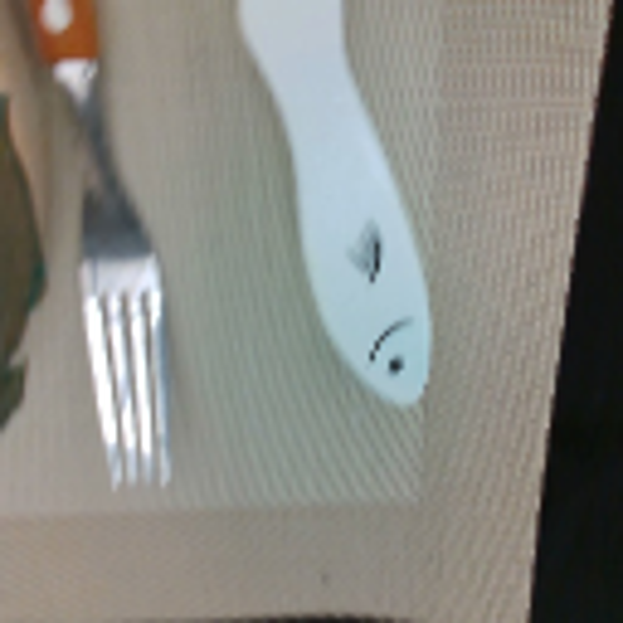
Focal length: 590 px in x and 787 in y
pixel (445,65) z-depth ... 17 cm
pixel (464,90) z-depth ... 17 cm
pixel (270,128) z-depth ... 18 cm
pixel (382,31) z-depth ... 17 cm
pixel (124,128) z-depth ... 17 cm
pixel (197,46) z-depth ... 17 cm
